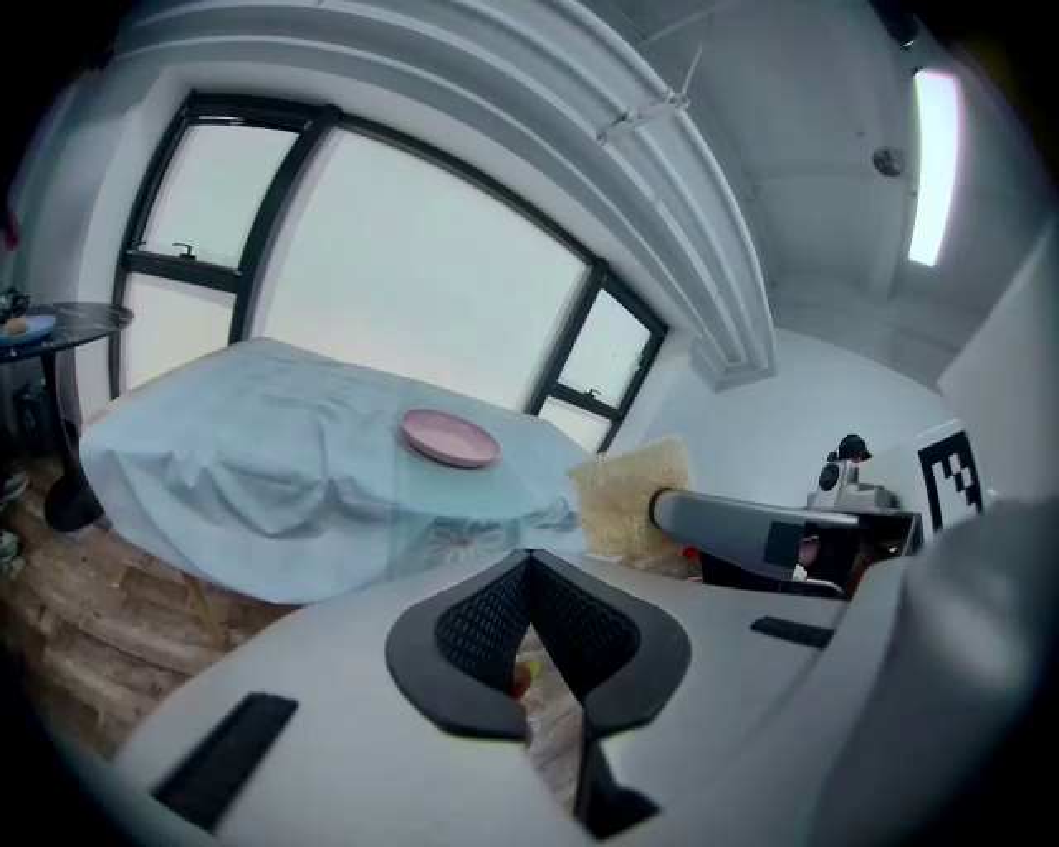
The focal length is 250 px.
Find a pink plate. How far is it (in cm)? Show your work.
Position in the image: (442, 437)
Endpoints: (402, 424), (498, 456)
Apparent size = √((498 − 402)² + (456 − 424)²) = 101 px
Physical size ≈ 24.2 cm
Depth = focal length × physical size ÷ apparent size = 250 × 24.2 ÷ 101 = 59.9 cm
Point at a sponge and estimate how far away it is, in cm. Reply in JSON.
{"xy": [616, 490], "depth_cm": 14.4}
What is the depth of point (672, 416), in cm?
193.6
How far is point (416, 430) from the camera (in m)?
0.564
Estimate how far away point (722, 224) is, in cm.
85.4
